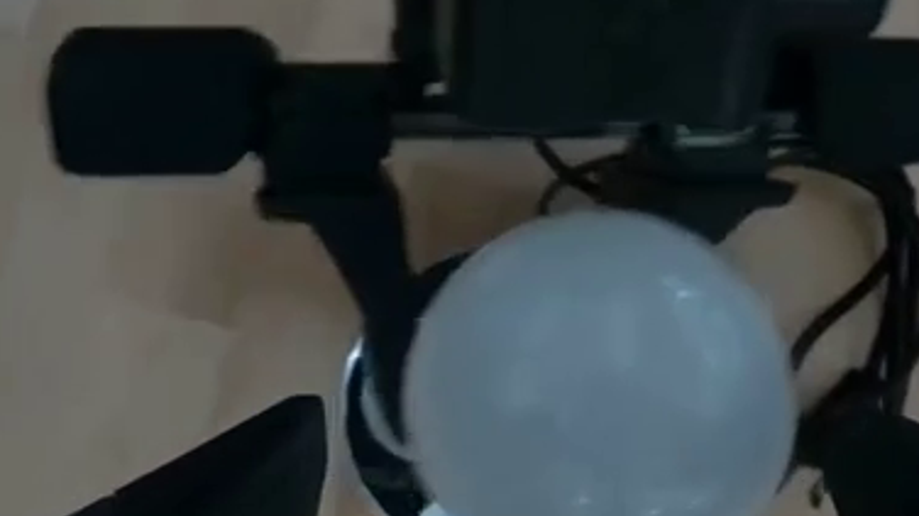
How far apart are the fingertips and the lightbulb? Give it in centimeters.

0.7 cm.

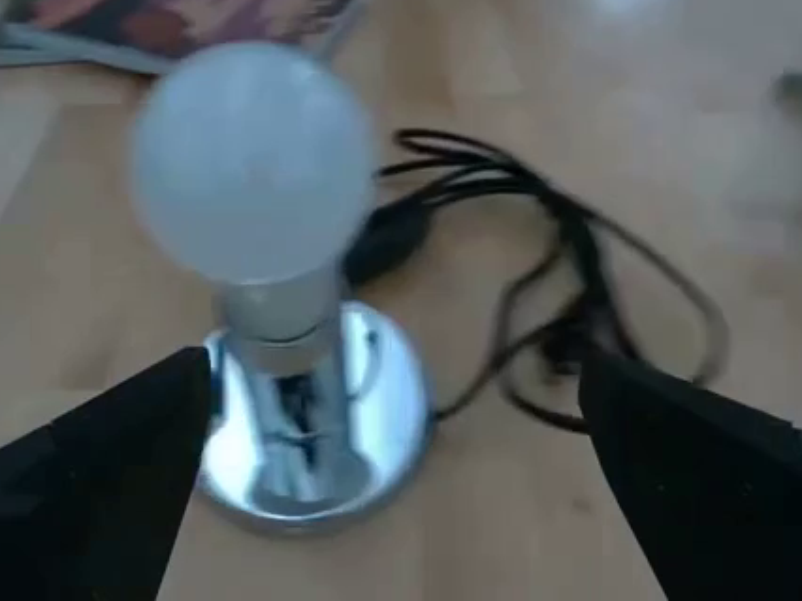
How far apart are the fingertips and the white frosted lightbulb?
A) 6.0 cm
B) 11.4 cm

A)

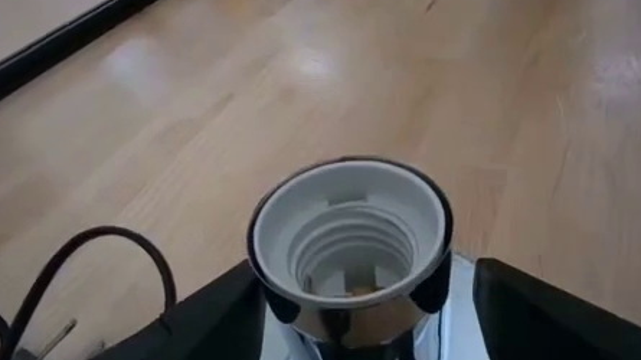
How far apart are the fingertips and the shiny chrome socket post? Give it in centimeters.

1.4 cm.

